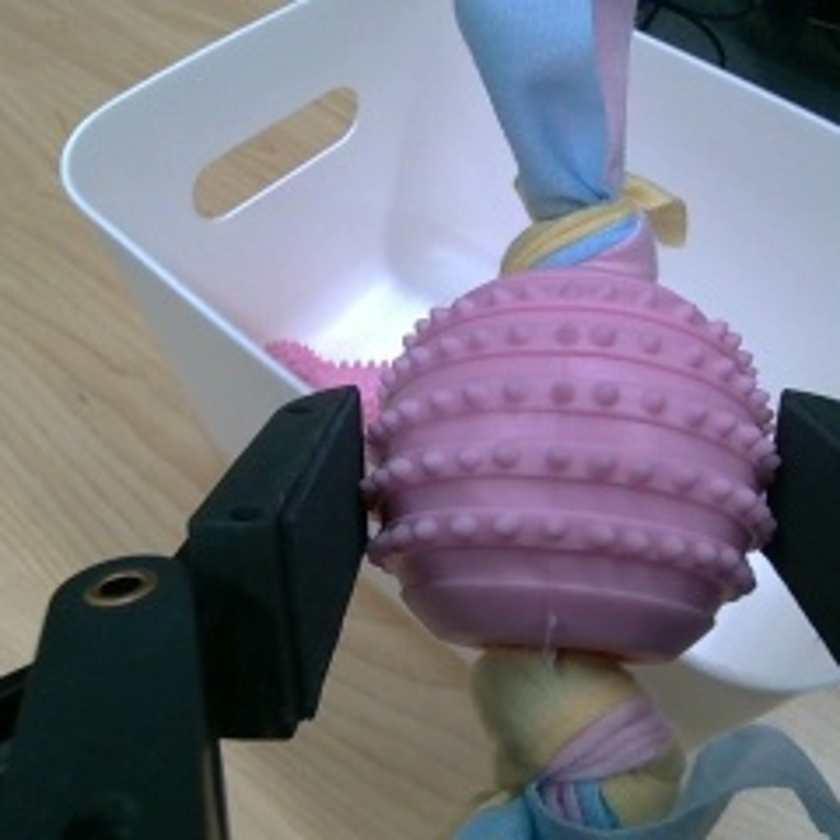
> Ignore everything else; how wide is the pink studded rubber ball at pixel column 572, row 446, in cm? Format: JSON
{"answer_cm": 5.0}
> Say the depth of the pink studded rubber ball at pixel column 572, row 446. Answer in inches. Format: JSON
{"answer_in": 3.2}
